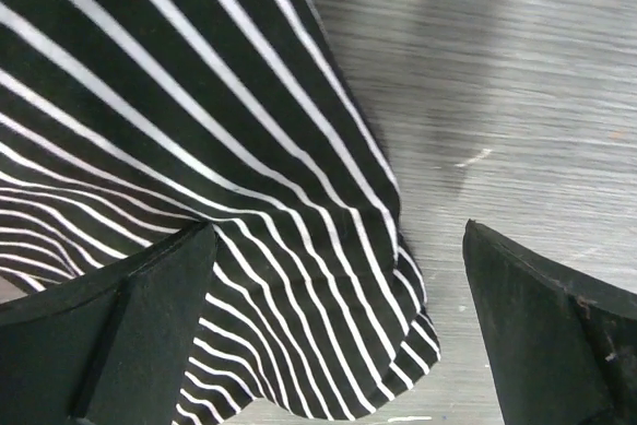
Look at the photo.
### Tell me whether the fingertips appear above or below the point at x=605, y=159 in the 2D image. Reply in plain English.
In the 2D image, the fingertips are below the point at x=605, y=159.

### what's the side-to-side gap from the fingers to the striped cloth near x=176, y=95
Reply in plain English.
Approximately 3.6 cm left.

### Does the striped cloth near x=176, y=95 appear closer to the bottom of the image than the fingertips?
No.

